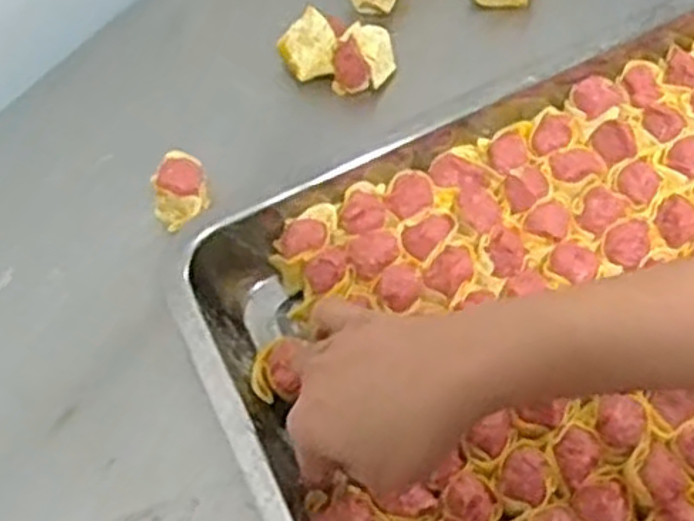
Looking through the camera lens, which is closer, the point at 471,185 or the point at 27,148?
the point at 471,185

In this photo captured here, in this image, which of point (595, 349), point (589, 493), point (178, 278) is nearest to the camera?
point (595, 349)

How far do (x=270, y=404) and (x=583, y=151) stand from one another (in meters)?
0.22

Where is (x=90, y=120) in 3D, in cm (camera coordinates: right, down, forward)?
(-15.7, -8.6, 59.9)

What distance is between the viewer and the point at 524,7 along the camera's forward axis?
0.62 metres

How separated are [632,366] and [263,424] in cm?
20.9

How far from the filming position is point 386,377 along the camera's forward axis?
0.36 metres

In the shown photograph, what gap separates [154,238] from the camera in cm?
56.2

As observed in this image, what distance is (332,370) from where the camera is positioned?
39.6 centimetres

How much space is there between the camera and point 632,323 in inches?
13.10

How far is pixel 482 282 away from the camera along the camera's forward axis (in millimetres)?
500

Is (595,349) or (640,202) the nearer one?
(595,349)

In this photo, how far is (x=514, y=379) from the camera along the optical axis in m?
0.34

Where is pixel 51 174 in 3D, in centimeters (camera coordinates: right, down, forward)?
(-17.7, -5.2, 59.1)

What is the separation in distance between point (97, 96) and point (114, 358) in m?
0.17

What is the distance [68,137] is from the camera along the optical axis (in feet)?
1.96

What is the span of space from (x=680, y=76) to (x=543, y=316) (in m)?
0.26

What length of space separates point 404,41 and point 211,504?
316 millimetres

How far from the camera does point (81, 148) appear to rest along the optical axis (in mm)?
597

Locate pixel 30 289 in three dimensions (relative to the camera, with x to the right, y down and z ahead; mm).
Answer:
(-181, 17, 561)

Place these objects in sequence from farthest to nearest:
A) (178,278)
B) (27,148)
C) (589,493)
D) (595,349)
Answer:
1. (27,148)
2. (178,278)
3. (589,493)
4. (595,349)

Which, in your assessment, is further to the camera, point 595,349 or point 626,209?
point 626,209

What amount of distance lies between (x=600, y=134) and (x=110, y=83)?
30.1 cm
